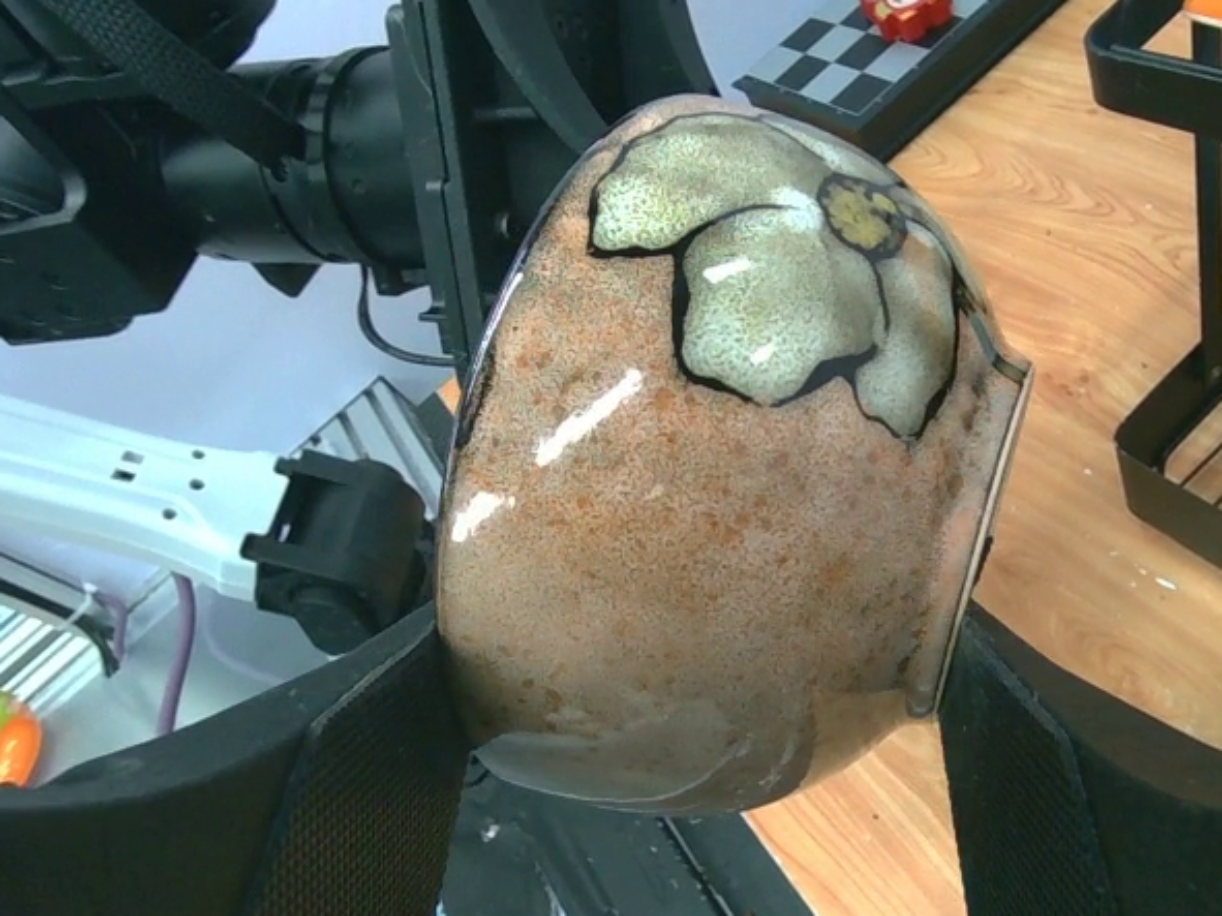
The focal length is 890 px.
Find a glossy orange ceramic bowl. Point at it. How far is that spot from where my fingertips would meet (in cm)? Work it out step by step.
Where the fingertips would meet: pixel (711, 608), depth ≈ 14.9 cm
Glossy orange ceramic bowl: pixel (745, 391), depth ≈ 11.2 cm
Forward = object depth - fingertip depth = 11.2 - 14.9 = -3.7 cm
Right of the fingertips ≈ 0.6 cm
Down from the fingertips ≈ -3.2 cm
Distance = √(forward² + right² + down²) = √((-3.7)² + 0.6² + (-3.2)²) = 4.9 cm
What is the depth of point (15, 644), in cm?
76.7
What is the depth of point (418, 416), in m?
0.719
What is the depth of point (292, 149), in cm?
23.3
